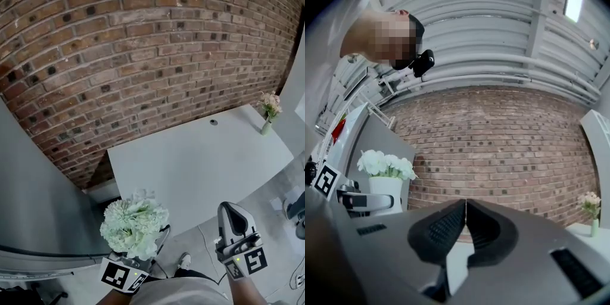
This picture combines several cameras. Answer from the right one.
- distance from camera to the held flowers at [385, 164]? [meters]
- Estimated at 0.159 meters.
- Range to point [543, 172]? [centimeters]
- Maybe 56.3 centimeters.
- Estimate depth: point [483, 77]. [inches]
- Point [483, 77] sits about 37.7 inches away.
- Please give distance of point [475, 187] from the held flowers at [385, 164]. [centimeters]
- They're about 61.9 centimeters apart.
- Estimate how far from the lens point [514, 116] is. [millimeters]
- Somewhere near 812 millimeters.
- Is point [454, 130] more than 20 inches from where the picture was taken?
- Yes.
